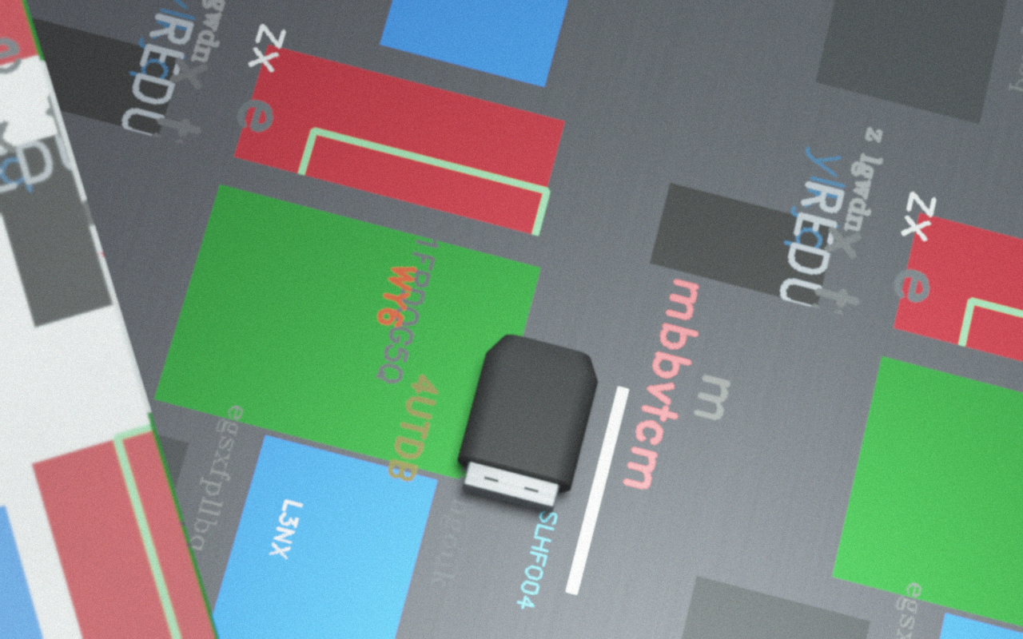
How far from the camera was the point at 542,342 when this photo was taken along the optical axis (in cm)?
78.3

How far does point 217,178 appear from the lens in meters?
0.805

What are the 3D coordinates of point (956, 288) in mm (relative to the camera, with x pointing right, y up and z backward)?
(123, 9, -807)

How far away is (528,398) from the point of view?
2.549 ft

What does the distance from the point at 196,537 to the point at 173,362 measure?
1.93 inches

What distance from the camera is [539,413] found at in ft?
2.546

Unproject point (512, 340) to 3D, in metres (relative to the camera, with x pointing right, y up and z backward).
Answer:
(0.000, -0.006, -0.783)

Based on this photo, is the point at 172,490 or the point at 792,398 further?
the point at 792,398

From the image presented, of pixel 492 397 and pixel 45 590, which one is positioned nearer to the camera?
pixel 45 590

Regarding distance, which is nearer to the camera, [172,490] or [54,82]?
[172,490]

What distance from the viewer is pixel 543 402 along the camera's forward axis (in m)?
0.777

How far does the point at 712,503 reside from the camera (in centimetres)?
78.5

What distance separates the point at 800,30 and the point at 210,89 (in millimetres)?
168

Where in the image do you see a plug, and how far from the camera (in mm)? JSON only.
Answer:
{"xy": [527, 422], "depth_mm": 775}

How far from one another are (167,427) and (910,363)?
20.4 cm

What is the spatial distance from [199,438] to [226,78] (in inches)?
4.11

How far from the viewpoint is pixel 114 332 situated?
18.63 inches

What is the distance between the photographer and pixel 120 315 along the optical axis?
1.557 ft
